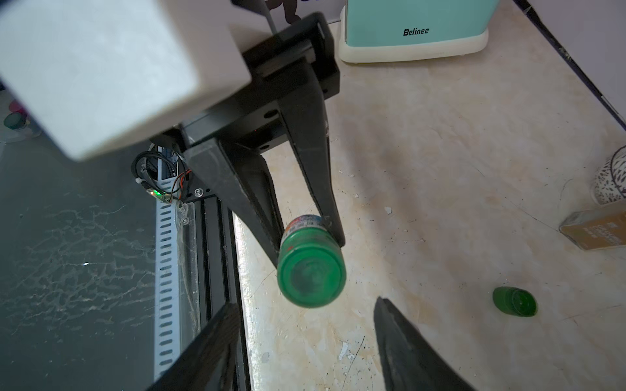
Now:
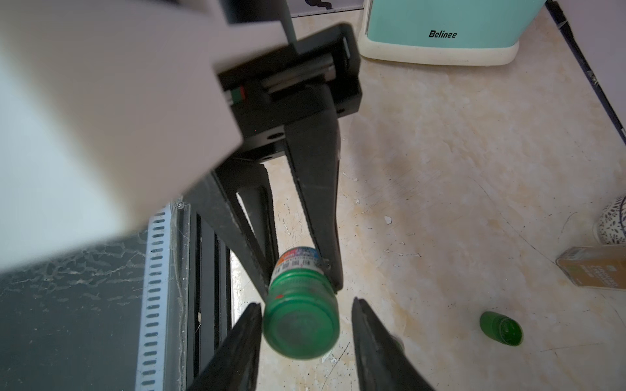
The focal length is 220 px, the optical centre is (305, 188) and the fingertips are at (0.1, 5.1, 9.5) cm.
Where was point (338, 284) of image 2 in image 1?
[340, 239]
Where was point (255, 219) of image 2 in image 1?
[260, 197]
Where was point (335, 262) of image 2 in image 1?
[335, 218]
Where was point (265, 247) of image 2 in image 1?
[272, 221]
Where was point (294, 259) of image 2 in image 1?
[299, 223]
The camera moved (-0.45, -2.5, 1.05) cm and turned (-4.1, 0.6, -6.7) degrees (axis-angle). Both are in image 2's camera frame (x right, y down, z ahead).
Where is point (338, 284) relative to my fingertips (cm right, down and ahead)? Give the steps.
In image 1: (340, 239)
Lens distortion: small
Without the rotation = (340, 239) rotated by (4.1, -0.6, 6.7) degrees = (332, 226)
Disparity in y = 226 − 284 = -58 px
Pixels from centre = 226 − 188 = 38 px
Depth = (focal length × move down − pixels from centre × move ahead) ÷ disparity = (220 × (-2.5) − 38 × 1.05) ÷ (-58) = (-550 − 39.9) ÷ (-58) = -589.9 ÷ (-58) = 10.2 cm
Right of the camera ≈ 1.5 cm
Down from the camera ≈ 4.2 cm
Offset = (right, down, depth) − fingertips = (1.5, 4.2, 10.2) − (0.1, 5.1, 9.5) = (1.4, -0.9, 0.7) cm
Between the fingers? maybe
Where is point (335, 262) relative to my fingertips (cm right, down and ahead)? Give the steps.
In image 1: (335, 218)
Lens distortion: small
Without the rotation = (335, 218) rotated by (4.1, -0.6, 6.7) degrees = (330, 205)
Disparity in y = 205 − 262 = -57 px
Pixels from centre = 205 − 188 = 17 px
Depth = (focal length × move down − pixels from centre × move ahead) ÷ disparity = (220 × (-2.5) − 17 × 1.05) ÷ (-57) = (-550 − 17.85) ÷ (-57) = -567.85 ÷ (-57) = 10.0 cm
Right of the camera ≈ 1.4 cm
Down from the camera ≈ 3.2 cm
Offset = (right, down, depth) − fingertips = (1.4, 3.2, 10.0) − (0.1, 5.1, 9.5) = (1.3, -1.9, 0.5) cm
Between the fingers? maybe
